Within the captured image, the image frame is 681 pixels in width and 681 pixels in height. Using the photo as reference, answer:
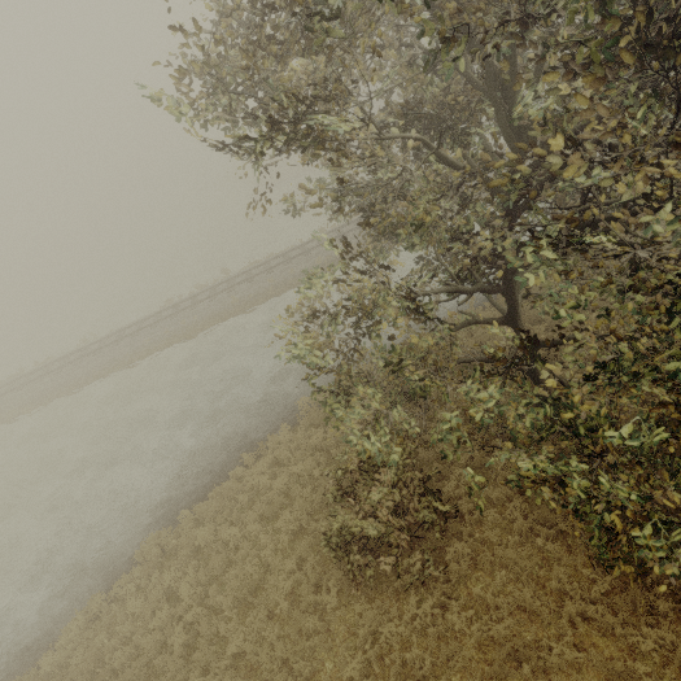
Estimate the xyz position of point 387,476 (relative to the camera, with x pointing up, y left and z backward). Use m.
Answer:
(-2.91, -1.00, -9.18)

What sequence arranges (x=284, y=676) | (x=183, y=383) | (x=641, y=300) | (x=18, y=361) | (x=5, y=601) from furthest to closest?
(x=18, y=361), (x=183, y=383), (x=5, y=601), (x=284, y=676), (x=641, y=300)

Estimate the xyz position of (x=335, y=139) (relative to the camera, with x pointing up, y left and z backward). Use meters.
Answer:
(3.17, 0.09, -6.35)

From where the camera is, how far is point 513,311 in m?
10.2

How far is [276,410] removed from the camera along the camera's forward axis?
56.6 feet

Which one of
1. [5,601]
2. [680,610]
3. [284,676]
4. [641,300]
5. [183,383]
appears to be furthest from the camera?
[183,383]

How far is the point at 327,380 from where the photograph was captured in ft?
57.7

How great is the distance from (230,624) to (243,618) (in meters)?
0.41

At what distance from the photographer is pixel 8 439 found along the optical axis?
24658mm

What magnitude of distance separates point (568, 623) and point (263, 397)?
1287 cm

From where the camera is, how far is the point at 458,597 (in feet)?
31.6

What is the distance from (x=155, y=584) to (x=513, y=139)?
14940 millimetres

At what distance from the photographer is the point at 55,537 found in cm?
1628

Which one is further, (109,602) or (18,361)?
(18,361)

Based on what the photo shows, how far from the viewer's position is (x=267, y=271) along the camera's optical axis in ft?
91.6

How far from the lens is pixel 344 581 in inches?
408

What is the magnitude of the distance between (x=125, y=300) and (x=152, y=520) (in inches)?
1144

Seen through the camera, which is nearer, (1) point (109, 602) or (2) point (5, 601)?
(1) point (109, 602)

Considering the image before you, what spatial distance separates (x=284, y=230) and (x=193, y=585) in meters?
30.7

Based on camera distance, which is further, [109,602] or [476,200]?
[109,602]
